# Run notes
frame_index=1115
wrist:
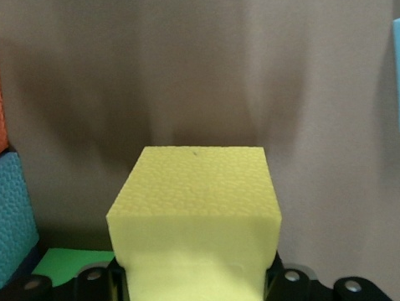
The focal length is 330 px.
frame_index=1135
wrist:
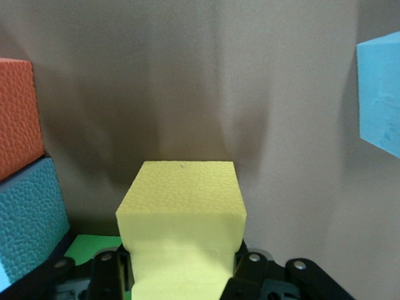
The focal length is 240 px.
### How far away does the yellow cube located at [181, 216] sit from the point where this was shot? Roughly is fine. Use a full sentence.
Relative to the camera, the yellow cube located at [181, 216] sits at a depth of 111 mm.

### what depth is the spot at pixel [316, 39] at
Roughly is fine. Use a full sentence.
The camera depth at the spot at pixel [316, 39] is 137 mm.

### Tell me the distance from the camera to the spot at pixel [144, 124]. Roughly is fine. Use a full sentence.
The spot at pixel [144, 124] is at a depth of 156 mm.

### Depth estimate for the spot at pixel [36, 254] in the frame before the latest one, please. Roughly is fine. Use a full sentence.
The spot at pixel [36, 254] in the frame before the latest one is at a depth of 210 mm.

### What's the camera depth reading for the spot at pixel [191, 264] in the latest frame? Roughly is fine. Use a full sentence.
The spot at pixel [191, 264] in the latest frame lies at roughly 121 mm from the camera.

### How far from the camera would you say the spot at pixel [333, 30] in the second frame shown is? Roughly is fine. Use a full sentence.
By my estimate, the spot at pixel [333, 30] in the second frame shown is 136 mm from the camera.

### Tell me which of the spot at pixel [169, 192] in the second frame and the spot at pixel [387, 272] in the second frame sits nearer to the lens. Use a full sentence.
In the comparison between the spot at pixel [169, 192] in the second frame and the spot at pixel [387, 272] in the second frame, the closer to the camera is the spot at pixel [169, 192] in the second frame.

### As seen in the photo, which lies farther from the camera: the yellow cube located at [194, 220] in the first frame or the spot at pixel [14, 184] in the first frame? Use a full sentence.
Out of the yellow cube located at [194, 220] in the first frame and the spot at pixel [14, 184] in the first frame, the one further from the camera is the spot at pixel [14, 184] in the first frame.

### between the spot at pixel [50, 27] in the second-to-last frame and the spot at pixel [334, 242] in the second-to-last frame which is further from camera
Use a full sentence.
Between the spot at pixel [334, 242] in the second-to-last frame and the spot at pixel [50, 27] in the second-to-last frame, the one that lies farther from the camera is the spot at pixel [334, 242] in the second-to-last frame.

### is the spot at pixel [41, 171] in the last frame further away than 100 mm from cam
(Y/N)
Y

